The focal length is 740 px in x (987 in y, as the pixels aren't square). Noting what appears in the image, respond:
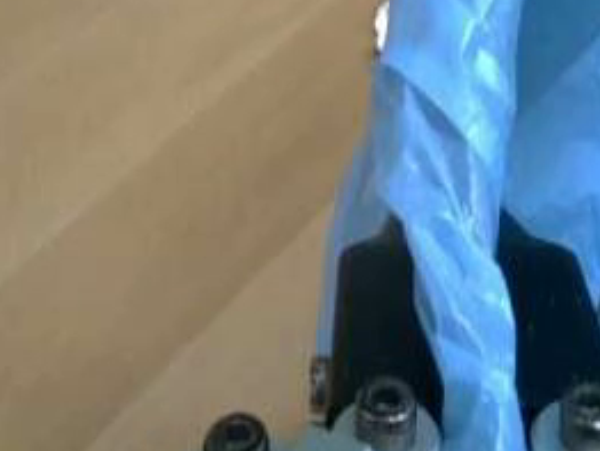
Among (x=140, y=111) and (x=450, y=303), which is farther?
(x=140, y=111)

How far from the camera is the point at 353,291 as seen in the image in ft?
0.38

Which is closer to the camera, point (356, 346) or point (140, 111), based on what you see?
point (356, 346)

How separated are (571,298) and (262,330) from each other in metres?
0.46

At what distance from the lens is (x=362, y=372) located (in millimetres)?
104

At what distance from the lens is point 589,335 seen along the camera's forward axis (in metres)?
0.10

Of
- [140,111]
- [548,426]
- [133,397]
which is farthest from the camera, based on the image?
[140,111]

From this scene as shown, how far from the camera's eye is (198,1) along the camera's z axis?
734 mm

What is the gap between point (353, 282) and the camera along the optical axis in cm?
11.5

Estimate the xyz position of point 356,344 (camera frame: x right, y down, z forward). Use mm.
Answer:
(8, 13, 107)

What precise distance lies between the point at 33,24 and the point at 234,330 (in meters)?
0.34

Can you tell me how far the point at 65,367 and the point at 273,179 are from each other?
0.631ft

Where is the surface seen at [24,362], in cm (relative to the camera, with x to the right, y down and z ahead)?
(-19.8, 7.5, 56.4)

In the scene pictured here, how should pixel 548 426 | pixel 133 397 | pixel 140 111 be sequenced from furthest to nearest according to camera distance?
pixel 140 111, pixel 133 397, pixel 548 426

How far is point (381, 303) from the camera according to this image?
11.2 centimetres

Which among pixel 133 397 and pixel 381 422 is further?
pixel 133 397

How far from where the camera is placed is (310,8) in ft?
2.35

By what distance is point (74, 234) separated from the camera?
61.6 centimetres

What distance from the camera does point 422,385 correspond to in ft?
0.33

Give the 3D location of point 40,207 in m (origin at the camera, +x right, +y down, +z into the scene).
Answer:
(-0.210, -0.011, 0.633)

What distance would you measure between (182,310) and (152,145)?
13.3 centimetres

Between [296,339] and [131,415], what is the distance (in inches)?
4.79

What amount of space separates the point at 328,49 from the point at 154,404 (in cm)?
29.3
